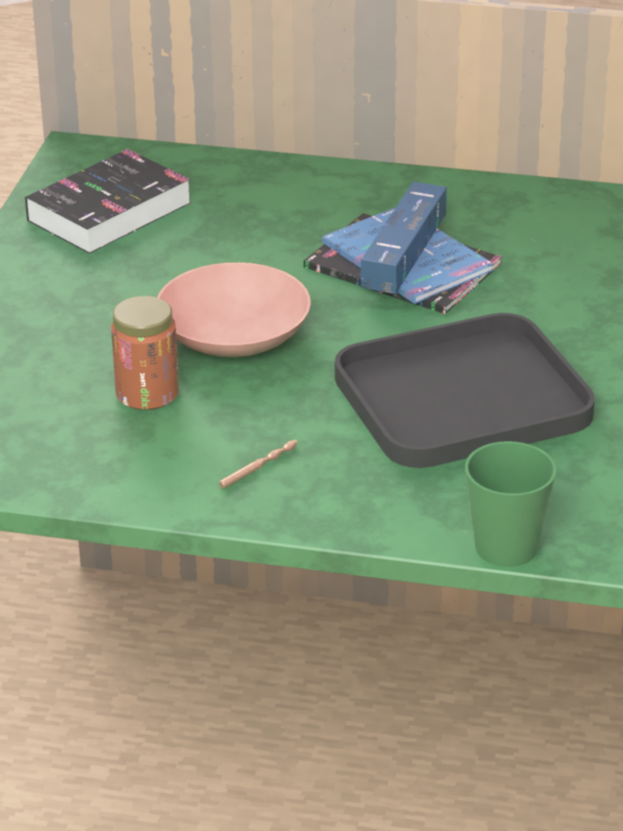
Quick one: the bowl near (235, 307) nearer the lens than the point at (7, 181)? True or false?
True.
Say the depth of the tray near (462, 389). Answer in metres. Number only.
2.57
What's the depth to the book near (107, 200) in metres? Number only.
2.87
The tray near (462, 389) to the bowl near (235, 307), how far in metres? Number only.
0.31
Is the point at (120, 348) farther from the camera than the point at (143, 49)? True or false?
False.
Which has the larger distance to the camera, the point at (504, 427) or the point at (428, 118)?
point at (428, 118)
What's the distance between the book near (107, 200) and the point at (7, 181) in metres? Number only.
1.74
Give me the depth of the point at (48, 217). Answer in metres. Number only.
2.86
